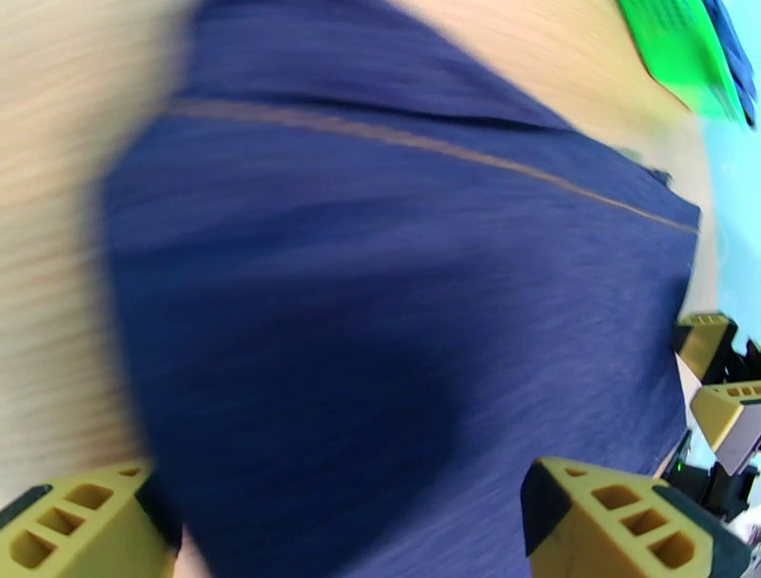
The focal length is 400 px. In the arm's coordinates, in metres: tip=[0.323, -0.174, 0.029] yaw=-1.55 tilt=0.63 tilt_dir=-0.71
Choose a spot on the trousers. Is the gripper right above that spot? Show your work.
Trousers: pixel (380, 314)
Spot straight below the gripper: (352, 474)
Gap right in the picture ≈ 0.009 m
Gap up in the picture ≈ 0.043 m
Picture right, in the arm's axes = (cos(yaw), sin(yaw)) = (cos(-1.55), sin(-1.55)) = (0.021, -1.000)
Picture up, in the arm's axes = (-sin(yaw), cos(yaw)) = (1.000, 0.021)
Move = gap right × picture right + gap up × picture up = 0.009 × (0.021, -1.000) + 0.043 × (1.000, 0.021) = (0.043, -0.008) m
Goal = tip + move = (0.323, -0.174) + (0.043, -0.008) = (0.366, -0.182) m
Distance to move = √(0.043² + (-0.008)²) = 0.044 m
Lined up (within 0.02 m)? 0.044 ≥ 0.02, so no
